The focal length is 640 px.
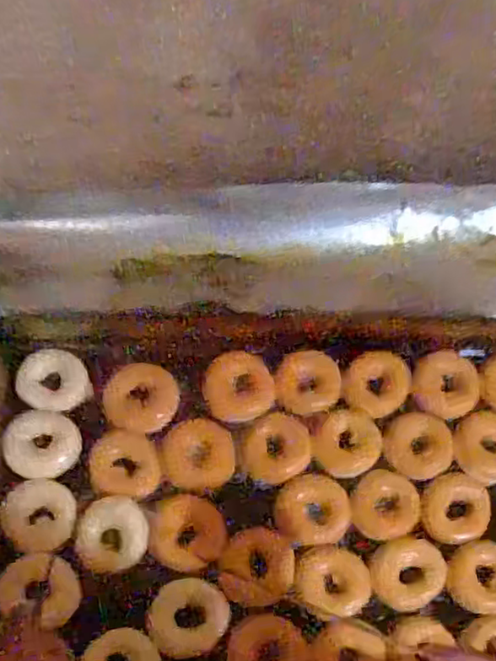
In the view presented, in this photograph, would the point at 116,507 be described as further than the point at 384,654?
Yes

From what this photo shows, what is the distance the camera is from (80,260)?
2.785 ft

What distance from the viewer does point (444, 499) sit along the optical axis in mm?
816

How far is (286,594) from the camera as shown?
752 mm

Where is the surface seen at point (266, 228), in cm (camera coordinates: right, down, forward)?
(2.4, -11.3, 85.2)

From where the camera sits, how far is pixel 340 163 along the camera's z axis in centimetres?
82.6

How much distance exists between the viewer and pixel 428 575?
2.431 ft

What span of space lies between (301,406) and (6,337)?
0.378m

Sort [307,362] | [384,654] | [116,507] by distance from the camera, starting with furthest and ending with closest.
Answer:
[307,362] > [116,507] > [384,654]

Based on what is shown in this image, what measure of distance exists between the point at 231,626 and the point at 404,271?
0.498m

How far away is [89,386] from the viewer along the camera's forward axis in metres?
0.873

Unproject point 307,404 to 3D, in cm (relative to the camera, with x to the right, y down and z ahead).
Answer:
(8.0, 10.2, 86.4)

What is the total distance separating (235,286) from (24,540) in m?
0.409

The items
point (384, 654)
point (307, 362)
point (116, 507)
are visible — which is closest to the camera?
point (384, 654)

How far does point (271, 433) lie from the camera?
0.849m

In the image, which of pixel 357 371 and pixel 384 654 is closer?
pixel 384 654

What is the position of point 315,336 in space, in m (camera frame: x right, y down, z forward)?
(0.089, 0.015, 0.875)

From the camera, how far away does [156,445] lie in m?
0.839

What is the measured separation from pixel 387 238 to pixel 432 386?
199 millimetres

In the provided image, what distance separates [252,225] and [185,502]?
0.352 meters

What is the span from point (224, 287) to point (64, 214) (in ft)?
0.668

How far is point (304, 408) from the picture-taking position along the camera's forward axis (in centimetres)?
86.3

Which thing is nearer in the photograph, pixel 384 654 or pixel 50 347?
pixel 384 654
